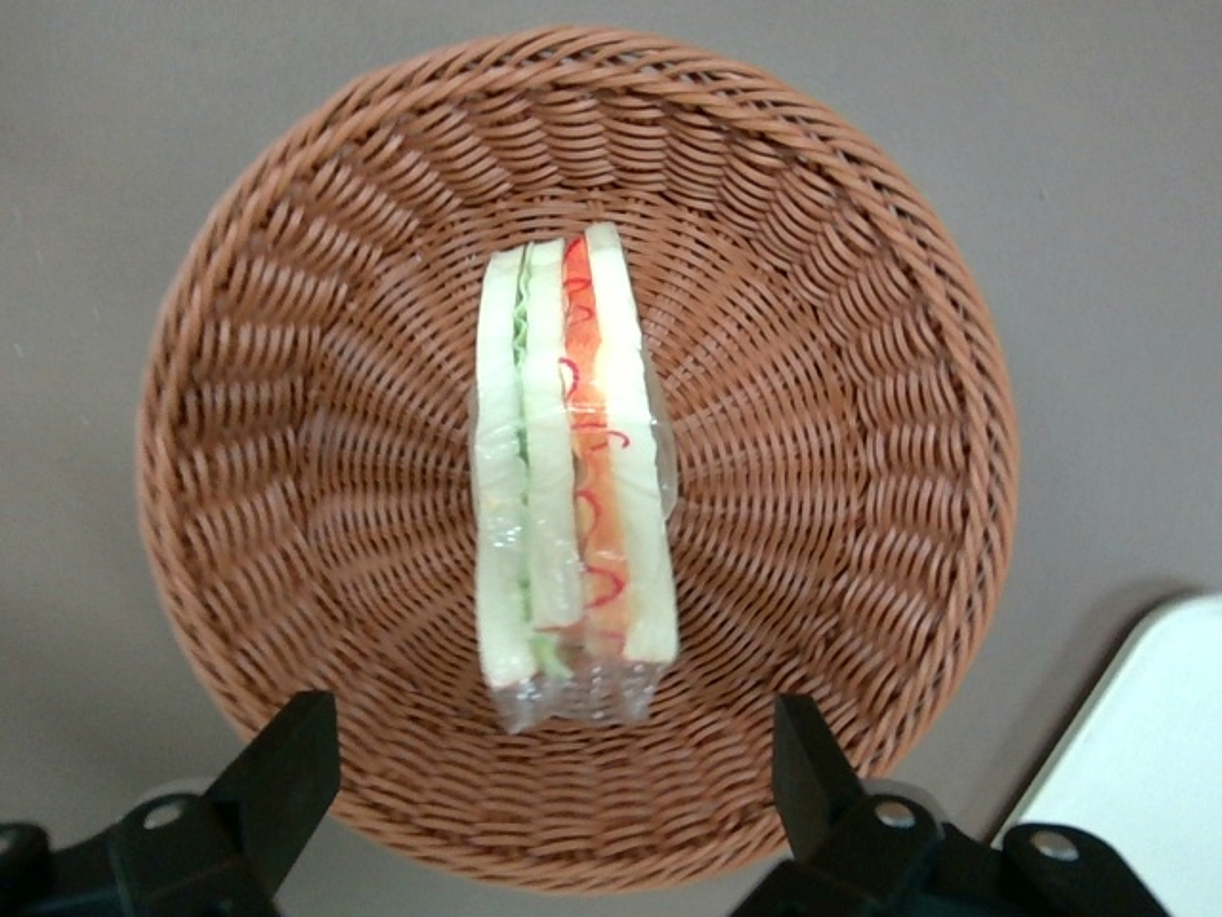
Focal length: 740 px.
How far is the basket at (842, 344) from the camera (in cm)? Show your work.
Actual span ≈ 28.9 cm
Edges: (226, 711), (927, 205)
Span in pixels = √((927 − 226)² + (711 − 205)²) = 865 px
Depth = focal length × actual span / span in pixels = 740 × 28.9 / 865 = 24.7 cm
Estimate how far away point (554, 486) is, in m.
0.191
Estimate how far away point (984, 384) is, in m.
0.232
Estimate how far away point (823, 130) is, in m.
0.219
